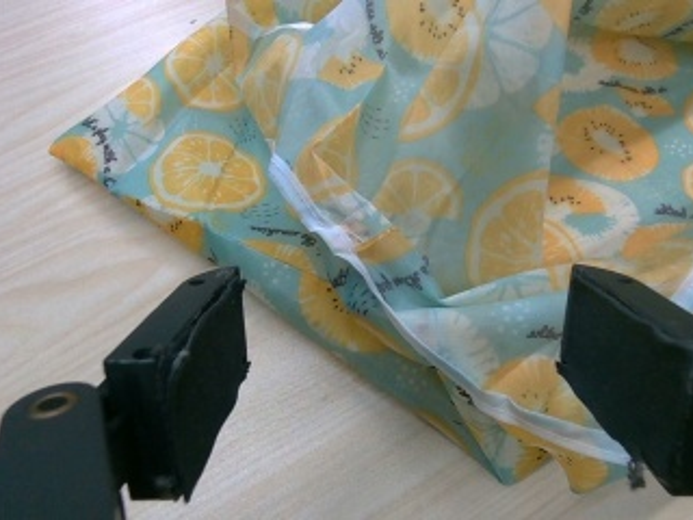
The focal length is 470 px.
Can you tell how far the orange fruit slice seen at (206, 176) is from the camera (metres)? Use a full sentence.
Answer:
The distance from the camera to the orange fruit slice seen at (206, 176) is 0.23 metres.
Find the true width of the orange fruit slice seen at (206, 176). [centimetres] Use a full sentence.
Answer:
A gripper closing on the orange fruit slice seen at (206, 176) needs an opening of about 5 centimetres.
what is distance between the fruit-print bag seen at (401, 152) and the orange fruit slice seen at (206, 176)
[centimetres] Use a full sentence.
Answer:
A straight line from the fruit-print bag seen at (401, 152) to the orange fruit slice seen at (206, 176) would be 11 centimetres long.
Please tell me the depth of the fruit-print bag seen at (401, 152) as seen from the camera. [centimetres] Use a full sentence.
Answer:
The fruit-print bag seen at (401, 152) appears at a camera distance of 17 centimetres.
